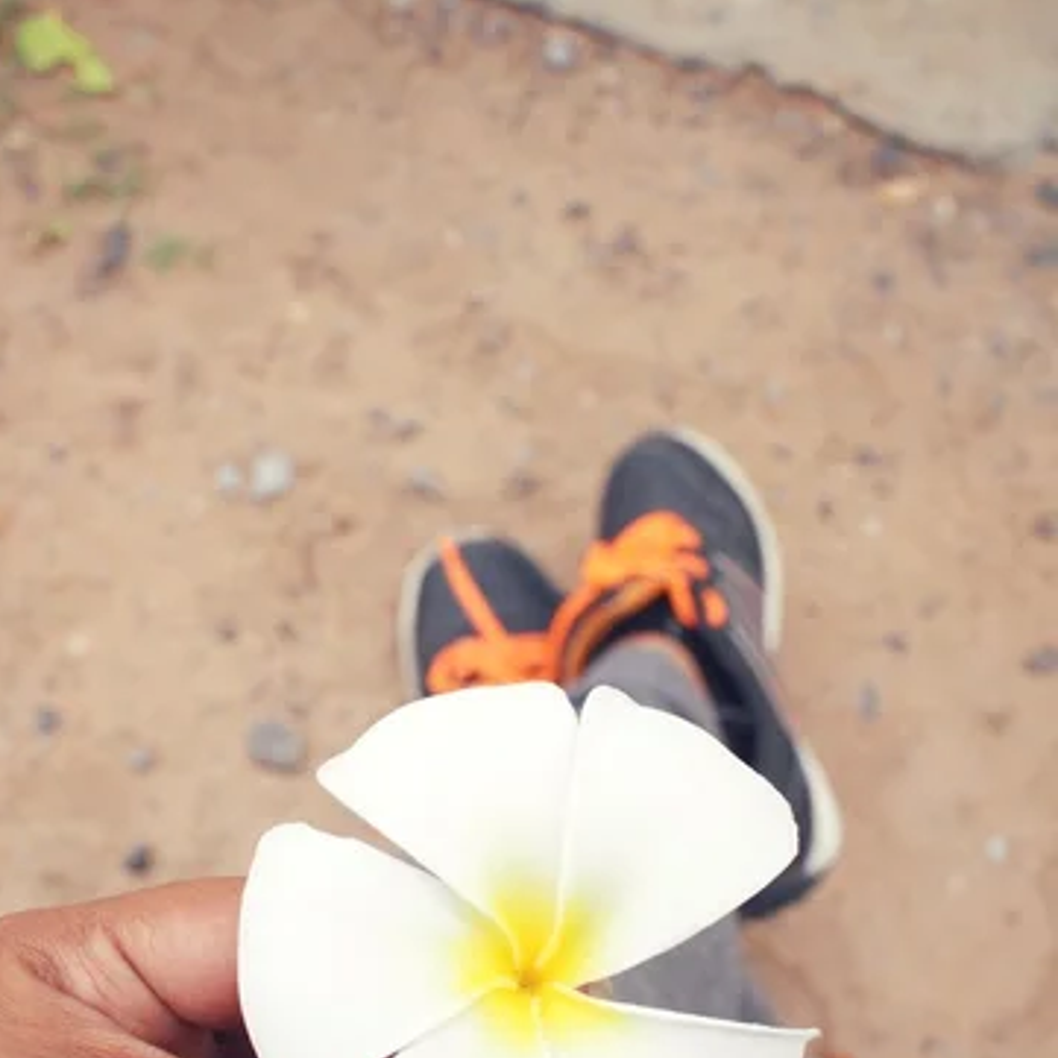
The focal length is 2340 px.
camera-to-shoe sole seen at (772, 640) distance (metres):
1.26
camera depth of the gray sneaker seen at (707, 608) (metres):
1.21
the surface at (590, 740) depth (from camera) (metres):
0.66
depth to the surface at (326, 367) (metres):
1.29
the surface at (745, 54) distance from viewpoint (metres):
1.35
dist the surface at (326, 367) to the gray sneaker seen at (707, 608) (metres):
0.26
the surface at (936, 927) distance from viewpoint (metres):
1.23
